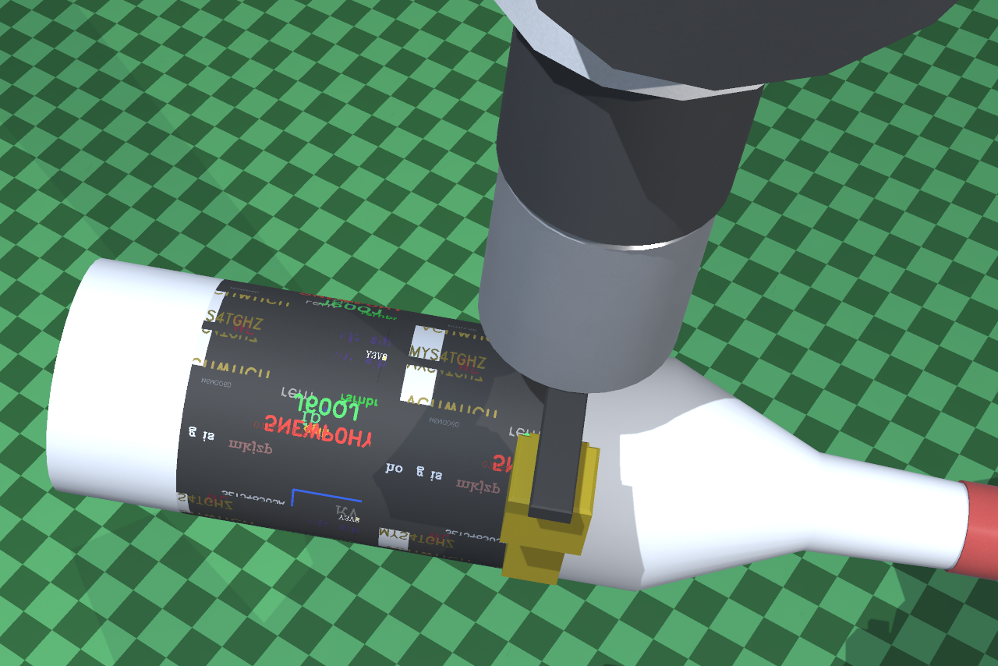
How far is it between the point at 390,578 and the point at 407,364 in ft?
4.62

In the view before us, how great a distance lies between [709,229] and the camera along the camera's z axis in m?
0.44

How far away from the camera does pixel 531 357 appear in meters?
0.47

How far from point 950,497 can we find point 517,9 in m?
0.25

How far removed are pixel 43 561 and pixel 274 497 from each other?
1498 millimetres

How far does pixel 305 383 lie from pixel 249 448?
0.085 ft

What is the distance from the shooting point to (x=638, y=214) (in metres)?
0.41

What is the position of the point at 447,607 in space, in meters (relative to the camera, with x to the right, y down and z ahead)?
(-0.057, 0.299, 1.874)

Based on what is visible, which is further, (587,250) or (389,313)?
(389,313)

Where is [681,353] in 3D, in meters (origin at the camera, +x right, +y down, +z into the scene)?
(0.219, 0.025, 2.066)

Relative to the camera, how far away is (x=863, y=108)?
229.9 centimetres

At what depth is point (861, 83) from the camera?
2327mm

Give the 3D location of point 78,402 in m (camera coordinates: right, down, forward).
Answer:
(-0.126, 0.021, 0.514)

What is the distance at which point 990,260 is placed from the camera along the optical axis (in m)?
2.13

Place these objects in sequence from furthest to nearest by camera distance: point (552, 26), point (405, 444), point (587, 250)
point (405, 444) > point (587, 250) > point (552, 26)

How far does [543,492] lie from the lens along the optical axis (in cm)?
45.4

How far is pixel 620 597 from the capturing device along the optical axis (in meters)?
1.87

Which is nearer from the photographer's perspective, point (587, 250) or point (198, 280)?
point (587, 250)

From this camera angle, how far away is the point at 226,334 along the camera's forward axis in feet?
1.71

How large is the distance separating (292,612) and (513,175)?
1.51 meters

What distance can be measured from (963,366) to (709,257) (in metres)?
0.34

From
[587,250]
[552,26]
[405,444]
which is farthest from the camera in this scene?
[405,444]
